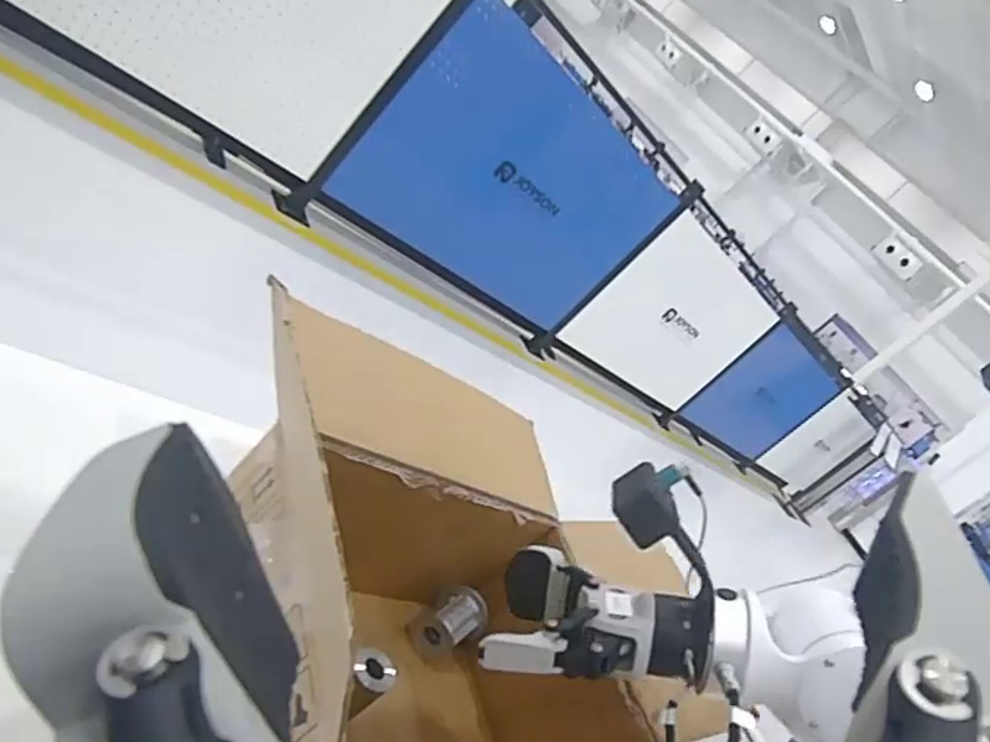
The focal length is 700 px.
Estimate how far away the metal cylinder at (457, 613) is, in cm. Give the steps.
Physical size ≈ 7.5 cm
Edges: (415, 646), (480, 596)
Size in pixels = √((480 - 415)² + (646 - 596)²) = 82 px
Distance from the camera = focal length · physical size / size in pixels = 700 · 7.5 / 82 = 64.0 cm
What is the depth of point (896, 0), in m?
5.54
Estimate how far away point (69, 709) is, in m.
0.08
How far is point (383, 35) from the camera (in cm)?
222.6
